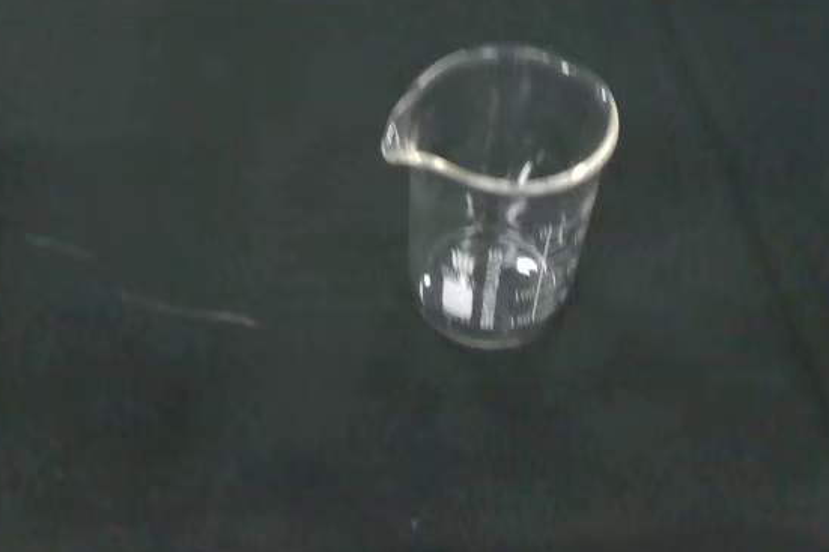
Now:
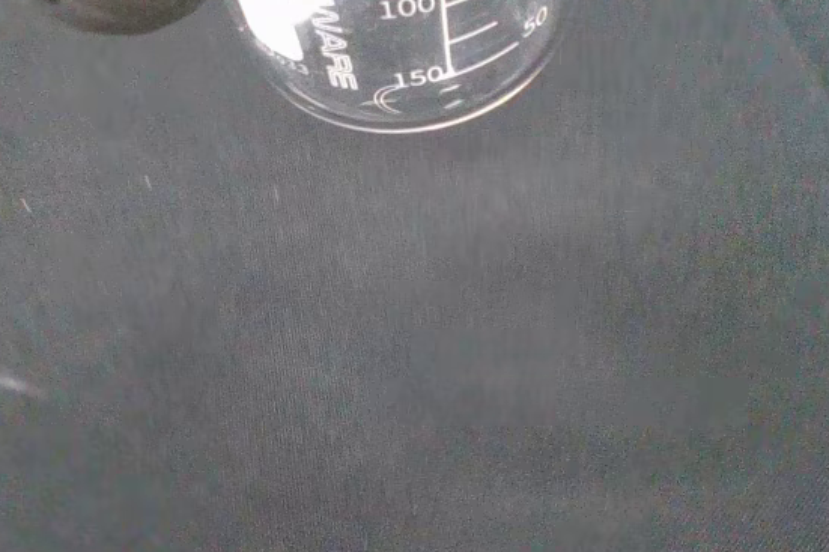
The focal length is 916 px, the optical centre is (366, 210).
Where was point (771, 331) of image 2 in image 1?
[664, 323]
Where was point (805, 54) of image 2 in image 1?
[726, 160]
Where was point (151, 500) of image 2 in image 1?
[323, 385]
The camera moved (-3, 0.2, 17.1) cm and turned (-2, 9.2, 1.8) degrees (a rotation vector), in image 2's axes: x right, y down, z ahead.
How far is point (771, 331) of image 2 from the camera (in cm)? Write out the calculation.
Same point in image 1: (664, 323)
Lens distortion: small
With the camera's turn undone = (664, 323) rotated by (2, -9.2, -1.8) degrees = (510, 280)
Disparity in x = 510 - 771 = -261 px
Pixels from centre = 510 - 366 = 144 px
Depth = (focal length · move right - pixels from centre · move ahead) / disparity = (916 · (-3) - 144 · 17.1) / (-261) = (-2748 - 2462.4) / (-261) = -5210.4 / (-261) = 20.0 cm
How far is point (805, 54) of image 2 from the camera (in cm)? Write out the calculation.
Same point in image 1: (726, 160)
Lens distortion: small
With the camera's turn undone = (726, 160) rotated by (2, -9.2, -1.8) degrees = (564, 122)
Disparity in x = 564 - 805 = -241 px
Pixels from centre = 564 - 366 = 198 px
Depth = (focal length · move right - pixels from centre · move ahead) / disparity = (916 · (-3) - 198 · 17.1) / (-241) = (-2748 - 3385.8) / (-241) = -6133.8 / (-241) = 25.5 cm
